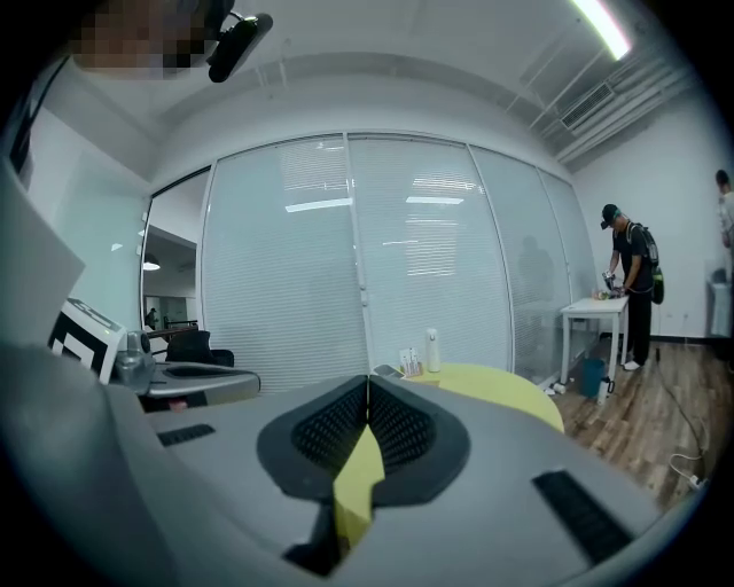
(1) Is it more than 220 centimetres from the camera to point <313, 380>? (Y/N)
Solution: N
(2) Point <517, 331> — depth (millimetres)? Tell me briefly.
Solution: Point <517, 331> appears at a camera distance of 1036 millimetres.
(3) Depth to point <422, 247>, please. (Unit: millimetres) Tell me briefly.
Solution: The range from the camera to point <422, 247> is 1033 millimetres.
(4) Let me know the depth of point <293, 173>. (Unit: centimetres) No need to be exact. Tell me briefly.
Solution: The camera is separated from point <293, 173> by 100 centimetres.
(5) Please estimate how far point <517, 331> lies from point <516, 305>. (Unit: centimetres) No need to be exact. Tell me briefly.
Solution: In the real scene, point <517, 331> and point <516, 305> are separated by 20 centimetres, point to point.
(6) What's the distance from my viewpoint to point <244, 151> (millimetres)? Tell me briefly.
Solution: Point <244, 151> has a depth from the camera of 966 millimetres.
